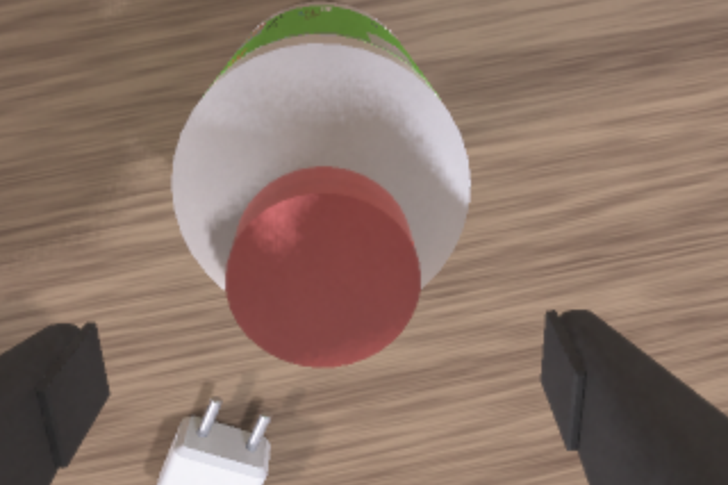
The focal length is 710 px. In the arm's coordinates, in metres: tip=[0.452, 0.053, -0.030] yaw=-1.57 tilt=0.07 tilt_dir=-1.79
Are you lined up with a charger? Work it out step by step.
Charger: pixel (214, 470)
Spot straight below the gripper: (325, 315)
Offset right in the image ≈ -0.046 m
Offset up in the image ≈ -0.113 m
Image right, in the arm's axes = (cos(yaw), sin(yaw)) = (cos(-1.57), sin(-1.57)) = (0.001, -1.000)
Image up, in the arm's axes = (-sin(yaw), cos(yaw)) = (1.000, 0.001)
Move = offset right × image right + offset up × image up = -0.046 × (0.001, -1.000) + (-0.113) × (1.000, 0.001) = (-0.113, 0.046) m
New position = tip + move = (0.452, 0.053) + (-0.113, 0.046) = (0.339, 0.099) m
Distance to move = √((-0.113)² + 0.046²) = 0.122 m
Lined up (within 0.02 m)? 0.122 ≥ 0.02, so no
